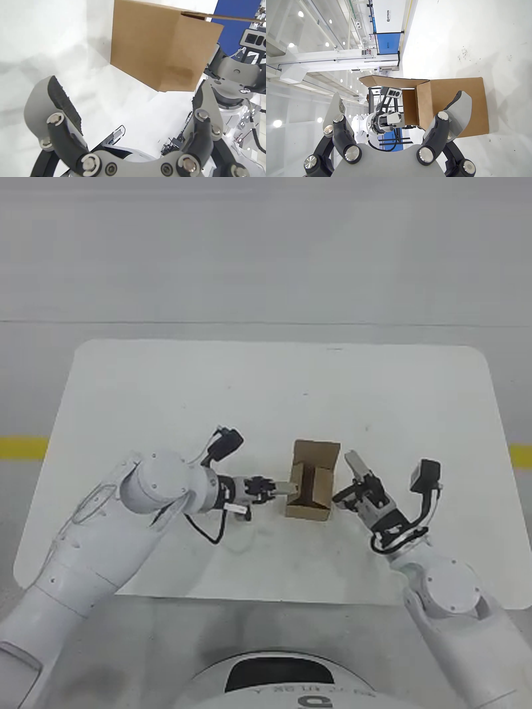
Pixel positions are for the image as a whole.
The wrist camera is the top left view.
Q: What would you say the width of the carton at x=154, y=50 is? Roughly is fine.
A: Approx. 3 inches
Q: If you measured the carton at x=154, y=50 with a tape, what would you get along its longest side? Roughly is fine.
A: Approx. 4 inches
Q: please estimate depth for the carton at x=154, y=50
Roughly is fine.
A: Approx. 5 inches
